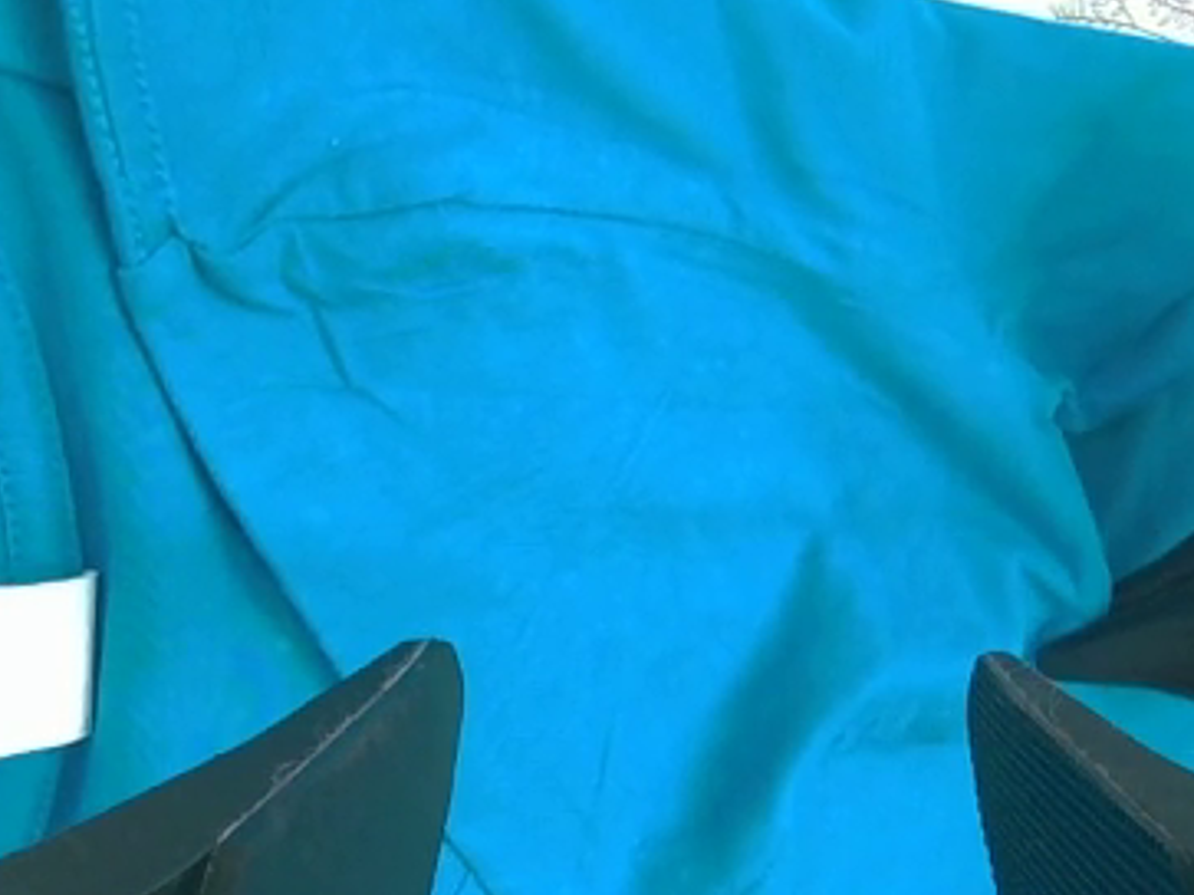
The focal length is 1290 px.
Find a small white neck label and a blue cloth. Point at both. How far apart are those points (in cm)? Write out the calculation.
Small white neck label: at (21, 643), depth ~ 18.1 cm
Blue cloth: at (340, 231), depth ~ 20.3 cm
Gap in the image plane ~ 7.4 cm
Depth gap = 20.3 - 18.1 = 2.2 cm
Distance = sqrt(gap in the image plane**2 + depth gap**2) = sqrt(7.4**2 + 2.2**2) = 7.7 cm
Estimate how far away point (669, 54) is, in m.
0.230
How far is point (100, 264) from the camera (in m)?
0.185
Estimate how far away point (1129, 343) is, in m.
0.320
